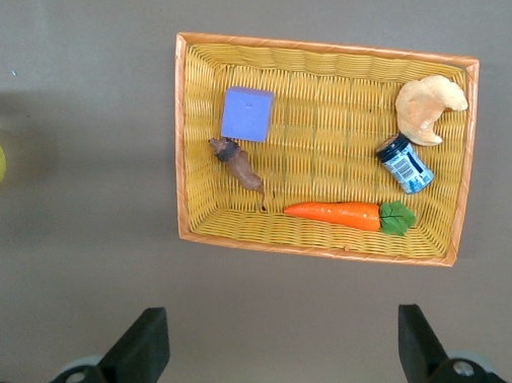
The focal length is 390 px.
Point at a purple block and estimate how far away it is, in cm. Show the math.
Position in the image: (248, 106)
Edges: (243, 138), (250, 89)
Apparent size = sqrt((250 - 243)^2 + (138 - 89)^2) = 49 px
Actual size ≈ 6.5 cm
Distance = focal length * actual size / apparent size = 390 * 6.5 / 49 = 51.7 cm
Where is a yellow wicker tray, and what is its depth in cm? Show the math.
Position in the image: (334, 113)
Edges: (176, 138), (470, 162)
Apparent size = sqrt((470 - 176)^2 + (162 - 138)^2) = 295 px
Actual size ≈ 39.1 cm
Distance = focal length * actual size / apparent size = 390 * 39.1 / 295 = 51.7 cm
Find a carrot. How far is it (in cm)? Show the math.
Position in the image: (392, 218)
Edges: (305, 217), (415, 217)
Apparent size = 415 - 305 = 110 px
Actual size ≈ 15.9 cm
Distance = focal length * actual size / apparent size = 390 * 15.9 / 110 = 56.4 cm
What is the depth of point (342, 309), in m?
0.622
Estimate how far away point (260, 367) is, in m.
0.644
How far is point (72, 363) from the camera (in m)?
0.660
